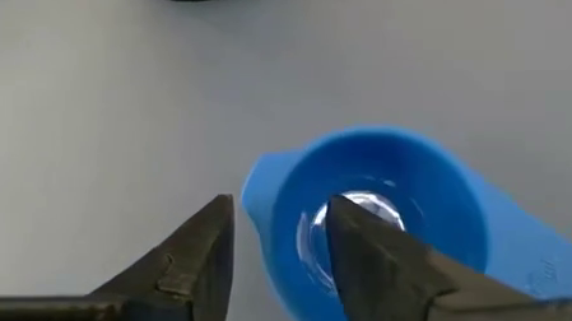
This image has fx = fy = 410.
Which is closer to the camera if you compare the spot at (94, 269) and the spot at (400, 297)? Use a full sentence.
Out of the spot at (94, 269) and the spot at (400, 297), closest to the camera is the spot at (400, 297).

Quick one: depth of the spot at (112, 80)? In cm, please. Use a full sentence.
From the lens, the spot at (112, 80) is about 18.0 centimetres away.

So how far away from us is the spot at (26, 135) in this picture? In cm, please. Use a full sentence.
As far as I can tell, the spot at (26, 135) is 17.8 centimetres from the camera.

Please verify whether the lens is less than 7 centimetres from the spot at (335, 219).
no

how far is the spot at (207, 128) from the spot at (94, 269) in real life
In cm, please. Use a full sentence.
The real-world distance between the spot at (94, 269) and the spot at (207, 128) is approximately 7.2 centimetres.

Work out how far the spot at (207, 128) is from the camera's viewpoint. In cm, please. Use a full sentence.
The spot at (207, 128) has a depth from the camera of 16.9 centimetres.

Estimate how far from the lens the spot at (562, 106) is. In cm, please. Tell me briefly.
The spot at (562, 106) is at a depth of 15.7 centimetres.

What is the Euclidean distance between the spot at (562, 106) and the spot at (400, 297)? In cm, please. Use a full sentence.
The direct distance between the spot at (562, 106) and the spot at (400, 297) works out to 12.6 centimetres.

